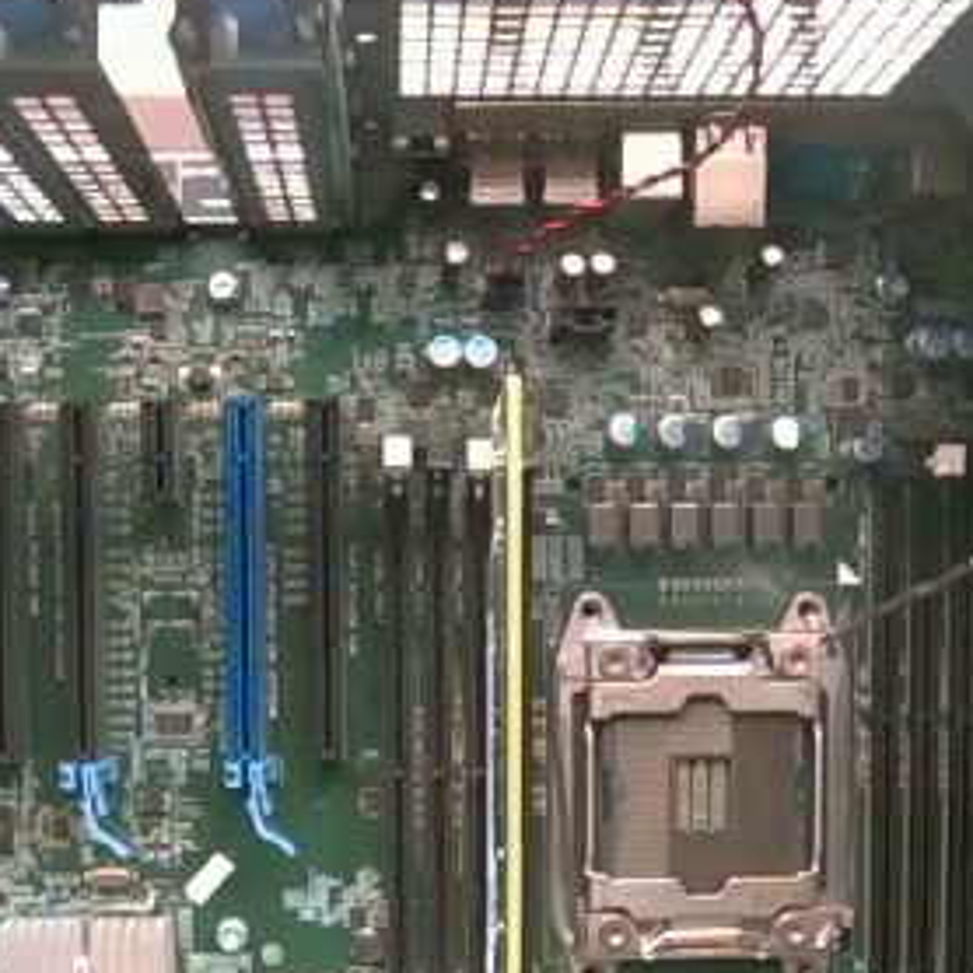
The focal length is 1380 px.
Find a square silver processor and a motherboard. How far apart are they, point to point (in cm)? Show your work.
Square silver processor: pixel (701, 736), depth ≈ 35.3 cm
Motherboard: pixel (236, 481), depth ≈ 34.1 cm
Difference in the image plane ≈ 13.3 cm
Depth difference = 35.3 - 34.1 = 1.2 cm
Distance = sqrt(difference in the image plane^2 + depth difference^2) = sqrt(13.3^2 + 1.2^2) = 13.4 cm
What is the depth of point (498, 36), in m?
0.278
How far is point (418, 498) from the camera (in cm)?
34.8
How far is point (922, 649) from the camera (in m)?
0.353
